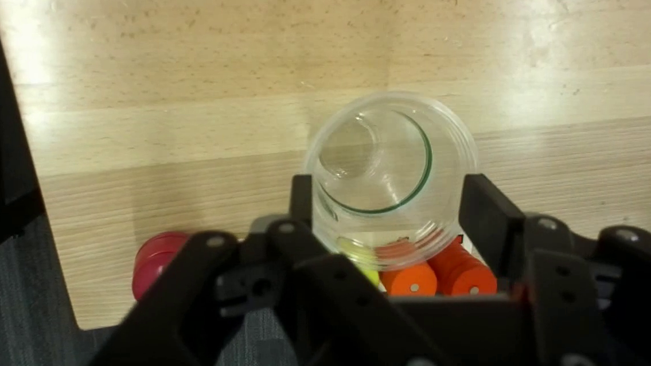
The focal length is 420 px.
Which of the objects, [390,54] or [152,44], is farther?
[390,54]

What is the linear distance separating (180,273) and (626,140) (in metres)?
0.403

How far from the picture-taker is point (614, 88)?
0.351 m

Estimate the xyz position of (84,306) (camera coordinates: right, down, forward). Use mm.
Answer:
(-185, 95, 323)

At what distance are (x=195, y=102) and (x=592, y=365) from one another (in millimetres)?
280

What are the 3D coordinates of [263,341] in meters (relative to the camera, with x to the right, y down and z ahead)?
(-0.202, 0.518, 1.372)

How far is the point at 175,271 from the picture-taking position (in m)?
0.101

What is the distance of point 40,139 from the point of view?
0.286 meters

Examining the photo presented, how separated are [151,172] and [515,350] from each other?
11.01 inches

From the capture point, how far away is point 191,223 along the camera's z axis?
0.319m

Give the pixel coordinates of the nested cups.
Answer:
(381, 148)

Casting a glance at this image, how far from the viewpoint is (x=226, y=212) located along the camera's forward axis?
1.055ft

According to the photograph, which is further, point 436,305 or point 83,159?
point 83,159

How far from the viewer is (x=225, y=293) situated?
10.9 cm

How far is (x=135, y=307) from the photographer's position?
0.090m

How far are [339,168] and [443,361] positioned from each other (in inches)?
10.31

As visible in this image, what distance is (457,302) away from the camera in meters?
0.094

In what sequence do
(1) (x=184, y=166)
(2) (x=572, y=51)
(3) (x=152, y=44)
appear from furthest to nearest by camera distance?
(2) (x=572, y=51) > (1) (x=184, y=166) > (3) (x=152, y=44)
